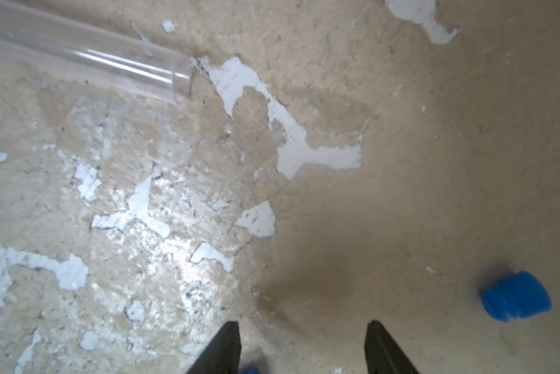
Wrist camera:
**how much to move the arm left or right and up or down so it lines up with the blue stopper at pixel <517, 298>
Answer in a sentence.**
The end effector points straight at the blue stopper at pixel <517, 298> after shifting 8.8 centimetres right and 0.4 centimetres up.

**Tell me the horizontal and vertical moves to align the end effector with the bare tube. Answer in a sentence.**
The lateral and vertical move bringing the gripper in line with the bare tube is 7.6 centimetres left and 8.9 centimetres up.

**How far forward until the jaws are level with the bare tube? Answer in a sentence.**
The gripper's remaining advance to be level with the bare tube is 3.3 centimetres.

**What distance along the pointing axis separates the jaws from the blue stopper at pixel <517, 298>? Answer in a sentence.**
Depth-wise, along the approach, the blue stopper at pixel <517, 298> lies in front of the fingers by 1.4 centimetres.

